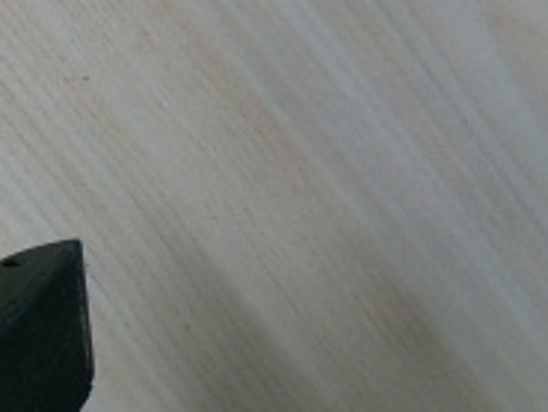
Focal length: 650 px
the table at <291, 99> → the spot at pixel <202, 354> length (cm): 6
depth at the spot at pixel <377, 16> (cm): 14
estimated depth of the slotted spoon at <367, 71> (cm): Slotted spoon not visible.
